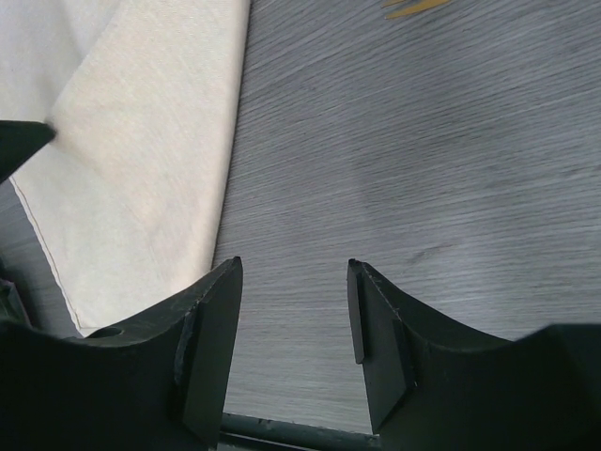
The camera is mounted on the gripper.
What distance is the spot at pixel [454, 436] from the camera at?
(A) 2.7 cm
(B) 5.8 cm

(B)

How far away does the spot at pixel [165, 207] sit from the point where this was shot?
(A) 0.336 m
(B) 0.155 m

(A)

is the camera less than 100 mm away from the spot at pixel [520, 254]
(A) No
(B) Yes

(A)

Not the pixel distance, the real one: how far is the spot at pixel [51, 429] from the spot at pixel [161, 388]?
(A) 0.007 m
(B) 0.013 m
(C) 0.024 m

(C)

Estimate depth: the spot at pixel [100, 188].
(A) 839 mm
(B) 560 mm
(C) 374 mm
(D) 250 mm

(C)

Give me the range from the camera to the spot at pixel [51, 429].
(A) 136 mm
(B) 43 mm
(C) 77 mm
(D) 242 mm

(B)

